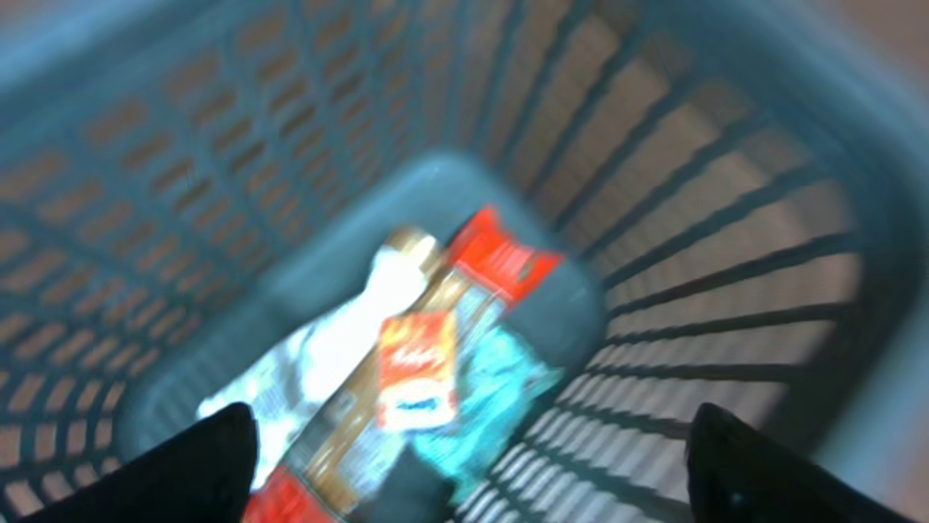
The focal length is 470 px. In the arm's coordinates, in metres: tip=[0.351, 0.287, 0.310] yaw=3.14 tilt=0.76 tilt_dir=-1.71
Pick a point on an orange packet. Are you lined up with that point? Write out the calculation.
Orange packet: pixel (417, 401)
Where the gripper would land if lowered vertically: (418, 414)
Offset right in the picture ≈ -0.001 m
Offset up in the picture ≈ 0.008 m
Picture right, in the arm's axes = (cos(yaw), sin(yaw)) = (cos(3.14), sin(3.14)) = (-1.000, 0.002)
Picture up, in the arm's axes = (-sin(yaw), cos(yaw)) = (-0.002, -1.000)
Move = offset right × picture right + offset up × picture up = -0.001 × (-1.000, 0.002) + 0.008 × (-0.002, -1.000) = (0.001, -0.008) m
Goal = tip + move = (0.351, 0.287) + (0.001, -0.008) = (0.352, 0.279) m
Distance to move = √(0.001² + (-0.008)²) = 0.008 m
Lined up (within 0.02 m)? 0.008 < 0.02, so yes
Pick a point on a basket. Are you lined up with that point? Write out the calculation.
Basket: pixel (234, 132)
Where the gripper would land if lowered vertically: (418, 414)
Offset right in the picture ≈ -0.103 m
Offset up in the picture ≈ 0.137 m
Picture right, in the arm's axes = (cos(yaw), sin(yaw)) = (cos(3.14), sin(3.14)) = (-1.000, 0.002)
Picture up, in the arm's axes = (-sin(yaw), cos(yaw)) = (-0.002, -1.000)
Move = offset right × picture right + offset up × picture up = -0.103 × (-1.000, 0.002) + 0.137 × (-0.002, -1.000) = (0.103, -0.137) m
Goal = tip + move = (0.351, 0.287) + (0.103, -0.137) = (0.454, 0.150) m
Distance to move = √(0.103² + (-0.137)²) = 0.171 m
Lined up (within 0.02 m)? 0.171 ≥ 0.02, so no
